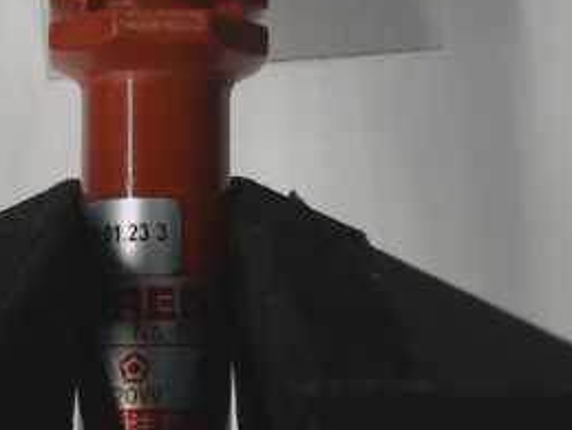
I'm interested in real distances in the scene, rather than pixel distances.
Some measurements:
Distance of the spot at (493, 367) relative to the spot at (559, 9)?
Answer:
Roughly 0.138 meters.
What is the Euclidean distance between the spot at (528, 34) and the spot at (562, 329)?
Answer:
Roughly 0.045 meters.
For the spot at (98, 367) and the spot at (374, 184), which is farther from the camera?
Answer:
The spot at (374, 184).
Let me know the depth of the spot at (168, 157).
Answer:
Roughly 0.147 meters.
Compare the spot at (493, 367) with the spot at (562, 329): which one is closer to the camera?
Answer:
The spot at (493, 367).
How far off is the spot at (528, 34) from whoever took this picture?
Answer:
Roughly 0.218 meters.
